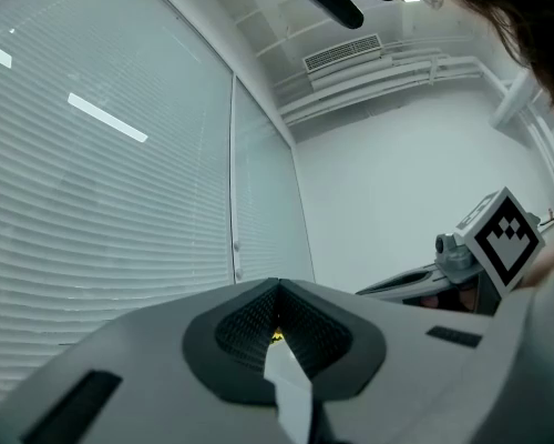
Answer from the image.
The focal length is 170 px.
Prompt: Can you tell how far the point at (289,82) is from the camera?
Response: about 182.9 centimetres

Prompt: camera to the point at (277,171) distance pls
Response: about 126.5 centimetres

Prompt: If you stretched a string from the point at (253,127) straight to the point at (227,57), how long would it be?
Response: about 59.0 centimetres

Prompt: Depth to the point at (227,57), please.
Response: about 84.7 centimetres

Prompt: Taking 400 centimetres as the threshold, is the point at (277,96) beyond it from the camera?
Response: nope

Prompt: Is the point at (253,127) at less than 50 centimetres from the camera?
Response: nope

